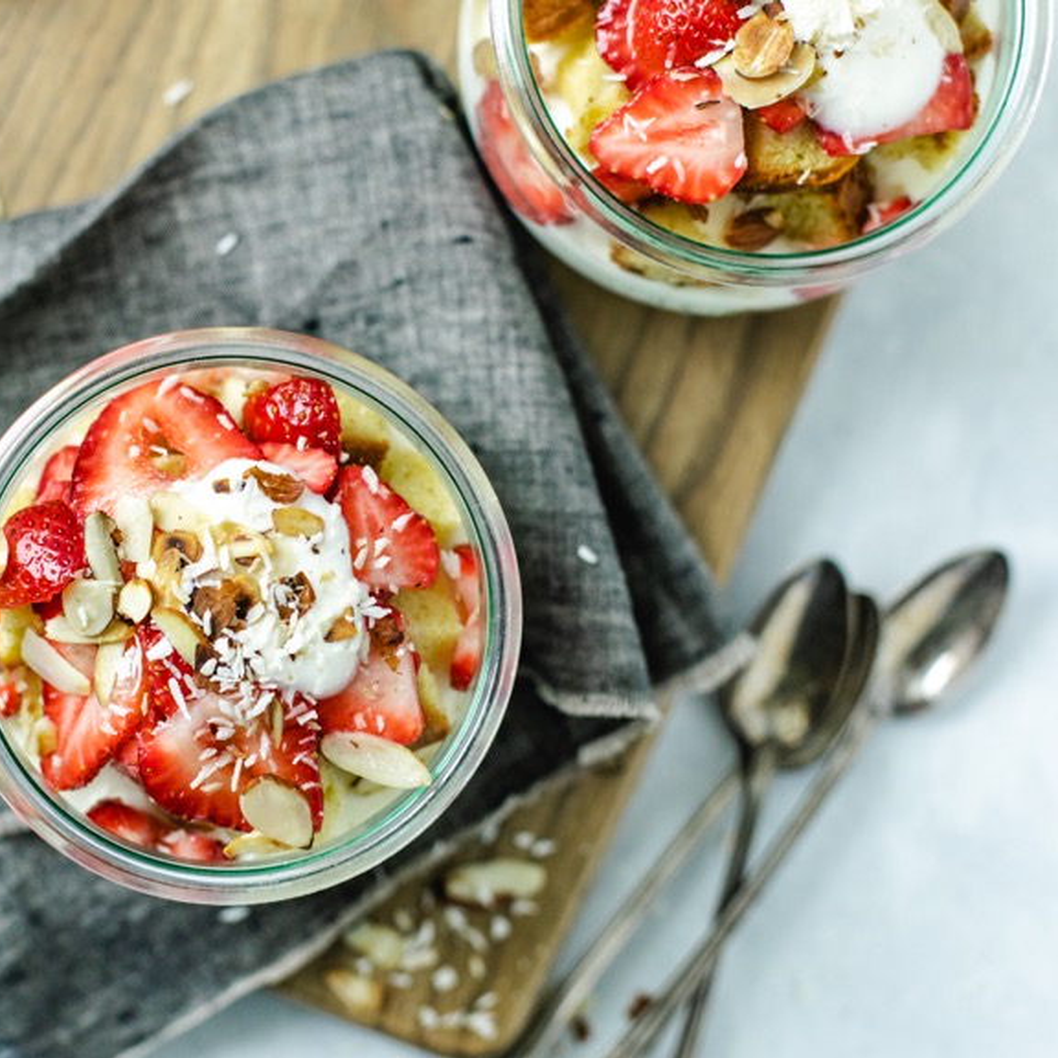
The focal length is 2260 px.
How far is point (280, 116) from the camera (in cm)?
47.7
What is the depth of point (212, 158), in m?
0.478
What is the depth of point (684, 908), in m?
0.550
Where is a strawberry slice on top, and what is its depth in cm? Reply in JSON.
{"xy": [153, 443], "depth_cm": 41.6}
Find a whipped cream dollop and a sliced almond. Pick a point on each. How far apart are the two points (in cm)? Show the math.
Whipped cream dollop: at (274, 577), depth ≈ 39.6 cm
Sliced almond: at (375, 759), depth ≈ 41.1 cm
Offset in the image plane ≈ 3.8 cm
Depth offset = 41.1 - 39.6 = 1.5 cm
Total distance = √(offset in the image plane² + depth offset²) = √(3.8² + 1.5²) = 4.1 cm
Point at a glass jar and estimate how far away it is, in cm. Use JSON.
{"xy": [63, 428], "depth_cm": 43.8}
